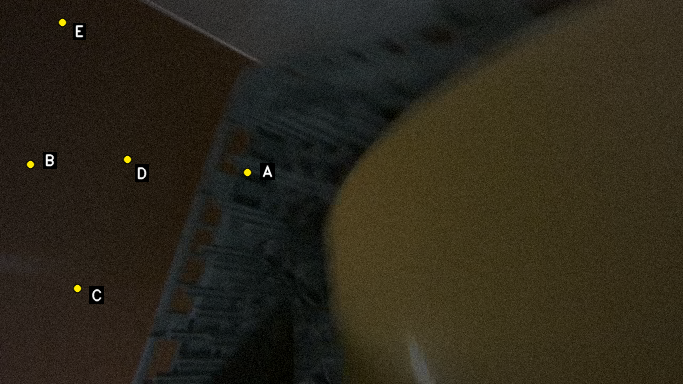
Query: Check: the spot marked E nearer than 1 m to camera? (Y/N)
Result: Y
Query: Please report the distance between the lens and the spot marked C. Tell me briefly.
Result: Roughly 0.536 m.
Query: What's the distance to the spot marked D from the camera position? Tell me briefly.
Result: The camera is 0.545 m from the spot marked D.
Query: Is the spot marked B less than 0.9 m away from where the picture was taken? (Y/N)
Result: Y
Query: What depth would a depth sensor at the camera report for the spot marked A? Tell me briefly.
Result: The spot marked A sits about 0.453 m away.
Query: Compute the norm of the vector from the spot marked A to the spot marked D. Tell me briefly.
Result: roughly 0.237 m
